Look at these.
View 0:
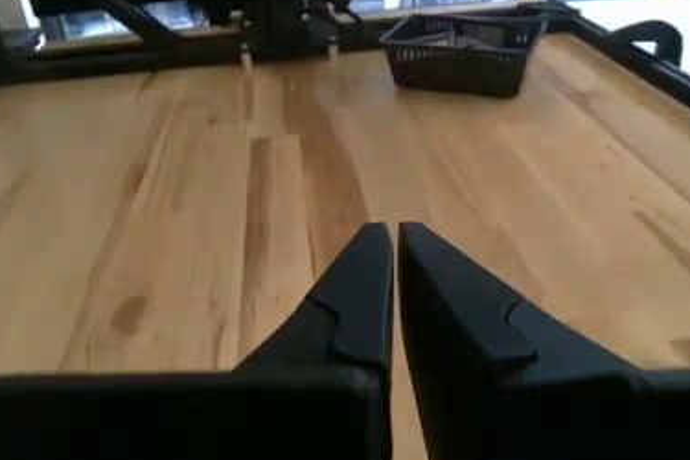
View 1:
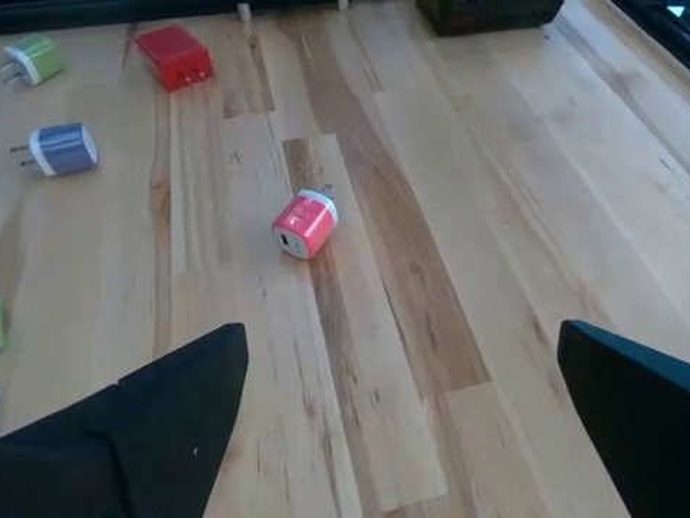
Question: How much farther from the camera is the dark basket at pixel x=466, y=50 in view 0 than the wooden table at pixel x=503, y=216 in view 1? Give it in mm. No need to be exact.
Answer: 252 mm

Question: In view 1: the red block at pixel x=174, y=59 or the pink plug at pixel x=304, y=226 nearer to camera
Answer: The pink plug

